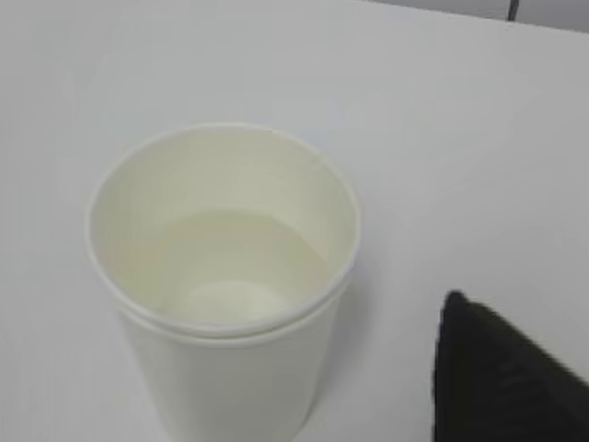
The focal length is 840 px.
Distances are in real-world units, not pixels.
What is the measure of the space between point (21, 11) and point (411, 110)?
0.215 m

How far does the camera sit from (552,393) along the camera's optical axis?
9.2cm

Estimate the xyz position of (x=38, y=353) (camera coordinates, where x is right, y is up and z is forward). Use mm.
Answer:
(-93, -48, 300)

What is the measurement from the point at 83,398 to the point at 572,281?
18.5 centimetres

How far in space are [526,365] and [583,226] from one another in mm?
263

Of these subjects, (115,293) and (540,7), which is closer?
(115,293)

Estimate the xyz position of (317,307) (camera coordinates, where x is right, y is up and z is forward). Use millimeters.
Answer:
(6, -22, 218)

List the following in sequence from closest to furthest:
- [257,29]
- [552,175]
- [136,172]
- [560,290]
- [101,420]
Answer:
[136,172]
[101,420]
[560,290]
[552,175]
[257,29]

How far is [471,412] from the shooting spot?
109mm

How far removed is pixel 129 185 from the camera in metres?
0.243

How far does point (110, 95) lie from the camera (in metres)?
0.394

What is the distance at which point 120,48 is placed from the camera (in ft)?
1.366

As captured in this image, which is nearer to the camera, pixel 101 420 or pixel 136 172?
pixel 136 172

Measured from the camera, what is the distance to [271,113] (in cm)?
38.6

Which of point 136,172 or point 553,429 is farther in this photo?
point 136,172

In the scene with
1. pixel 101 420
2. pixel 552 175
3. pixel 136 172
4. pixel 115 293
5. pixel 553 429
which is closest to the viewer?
pixel 553 429

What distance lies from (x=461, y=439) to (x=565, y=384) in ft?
0.069

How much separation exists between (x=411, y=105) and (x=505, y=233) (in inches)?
3.20

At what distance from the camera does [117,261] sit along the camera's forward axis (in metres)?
0.242

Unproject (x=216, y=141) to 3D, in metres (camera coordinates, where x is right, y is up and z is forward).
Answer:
(-0.023, 0.024, 0.251)

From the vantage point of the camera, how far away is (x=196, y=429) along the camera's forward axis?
0.851 feet

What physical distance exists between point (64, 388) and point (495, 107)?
0.744 feet

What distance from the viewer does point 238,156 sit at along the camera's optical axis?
0.255 meters
